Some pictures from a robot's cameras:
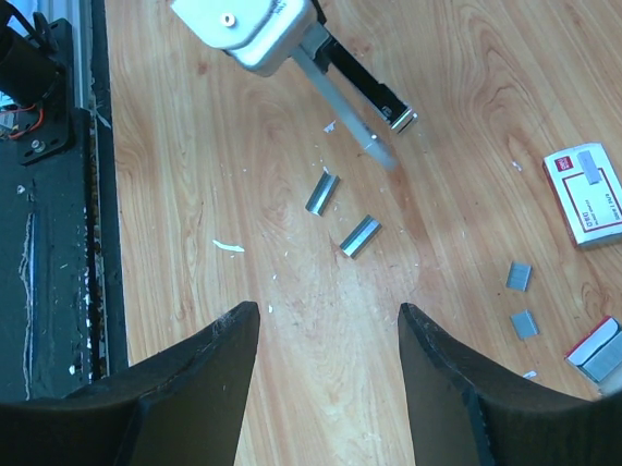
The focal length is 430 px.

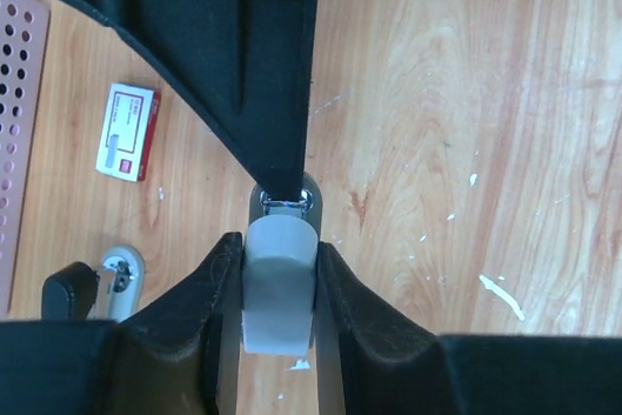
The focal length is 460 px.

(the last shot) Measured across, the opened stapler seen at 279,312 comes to 1.9 centimeters.
